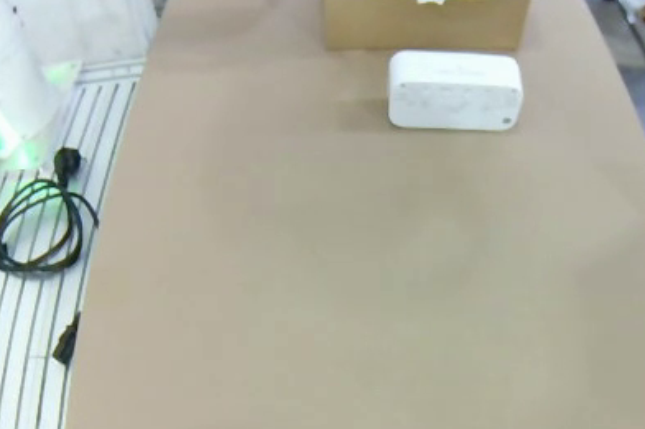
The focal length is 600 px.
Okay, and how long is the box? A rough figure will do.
14 centimeters
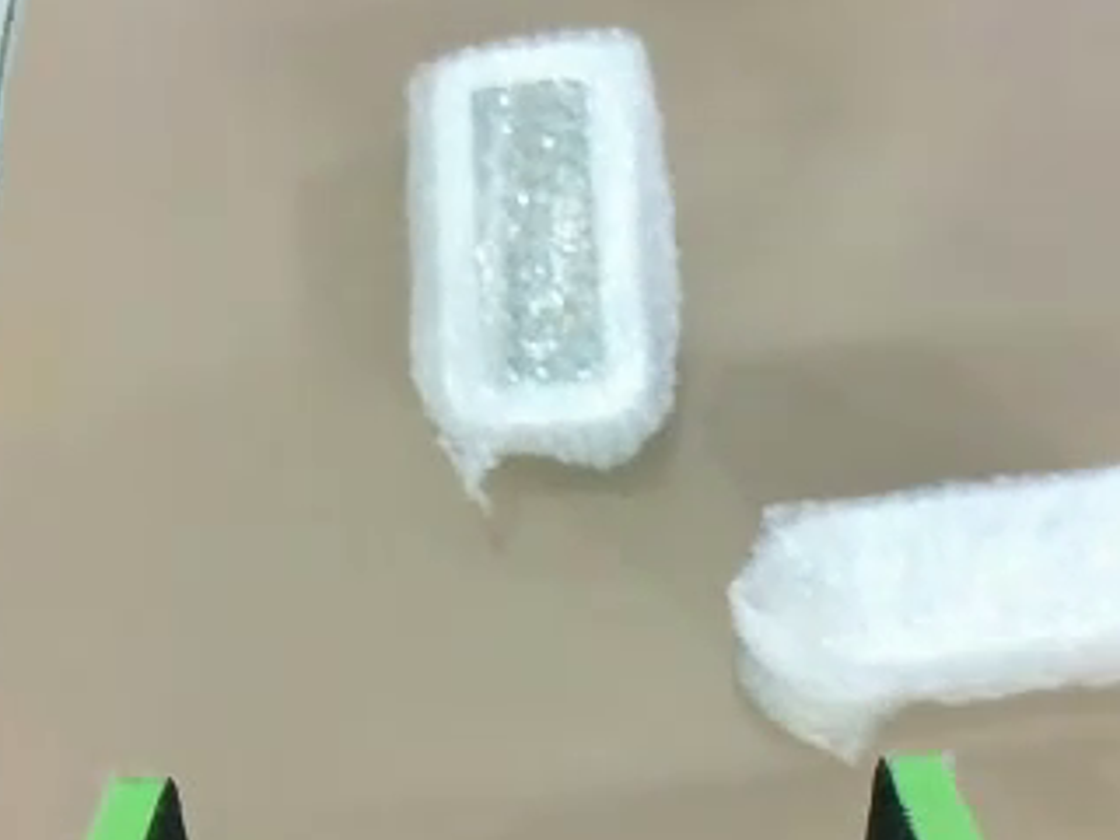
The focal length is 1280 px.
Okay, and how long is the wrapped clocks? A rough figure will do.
15 centimeters
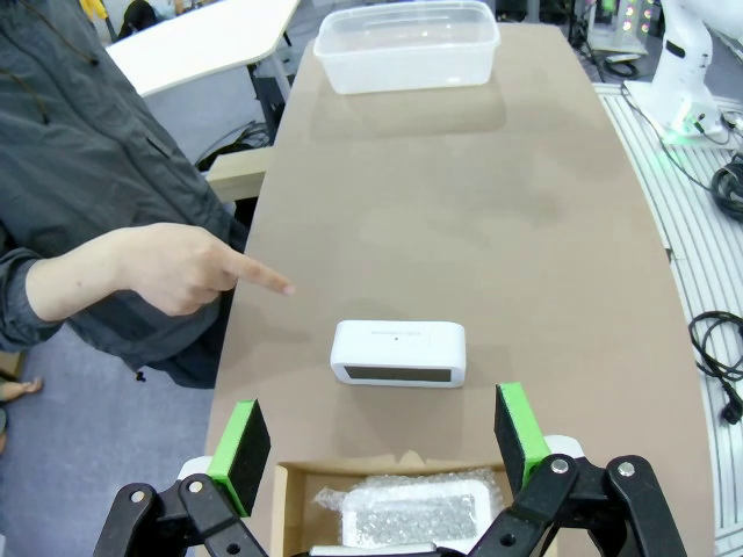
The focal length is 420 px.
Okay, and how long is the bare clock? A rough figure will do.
13 centimeters
